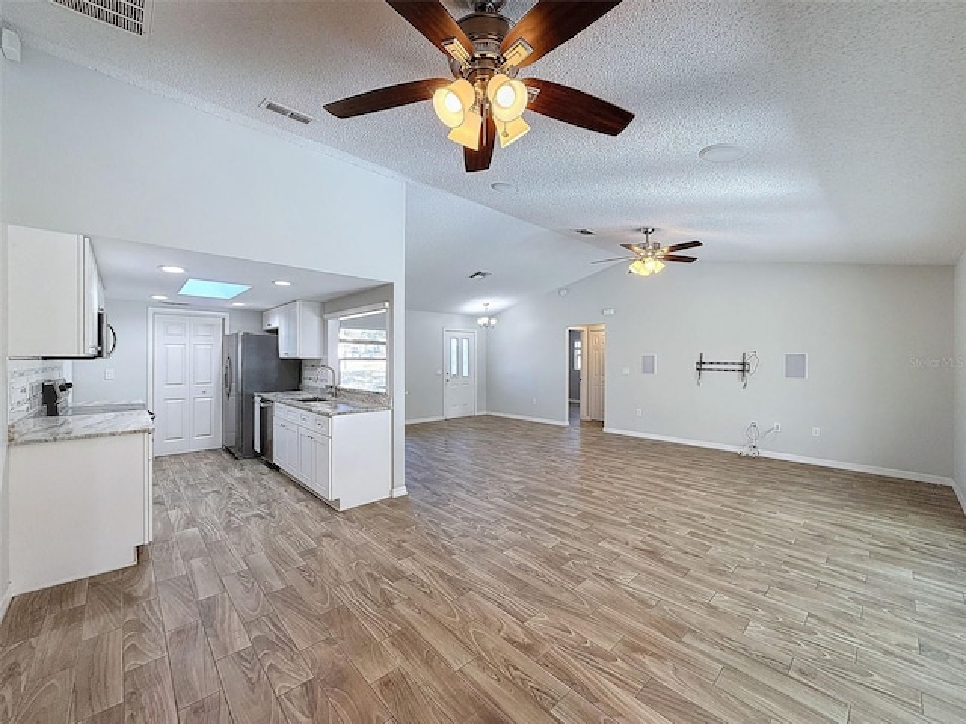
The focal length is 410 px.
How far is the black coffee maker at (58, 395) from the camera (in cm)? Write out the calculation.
Endpoints: (57, 379), (57, 416)
Physical size ~ 30.3 cm
Size in pixels = 416 - 379 = 37 px
Depth = focal length * physical size / size in pixels = 410 * 30.3 / 37 = 335.8 cm
